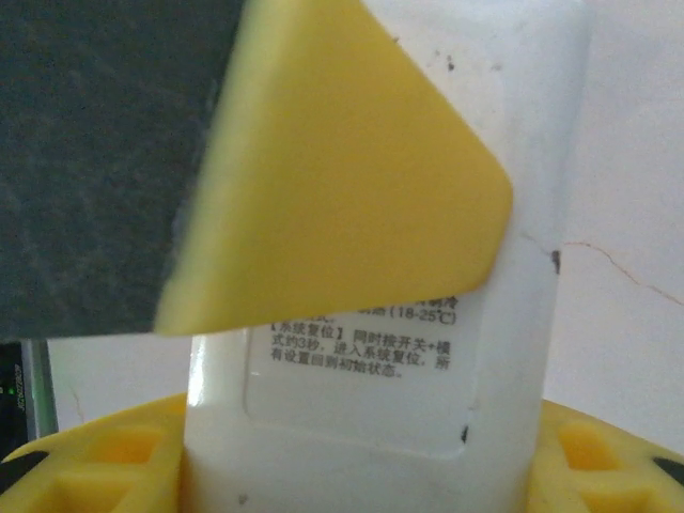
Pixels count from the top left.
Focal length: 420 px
point <479, 32>–the printed label near <358, 358> distance	46 mm
depth of the printed label near <358, 358>	57 mm
point <271, 118> vs point <479, 32> nearer	point <271, 118>
